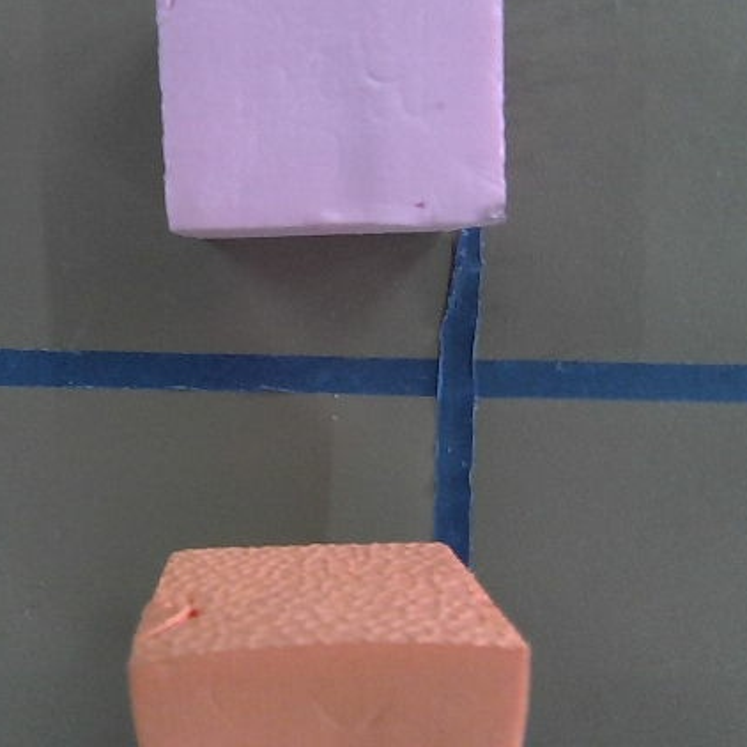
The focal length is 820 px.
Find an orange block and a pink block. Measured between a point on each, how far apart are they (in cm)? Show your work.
Orange block: pixel (376, 645), depth: about 11.7 cm
Pink block: pixel (331, 25), depth: about 14.6 cm
Gap across the image: about 9.9 cm
Depth gap = 14.6 - 11.7 = 2.9 cm
Total distance = sqrt(gap across the image^2 + depth gap^2) = sqrt(9.9^2 + 2.9^2) = 10.3 cm
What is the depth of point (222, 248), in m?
0.21
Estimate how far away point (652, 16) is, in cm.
20.2
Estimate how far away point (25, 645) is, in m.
0.22
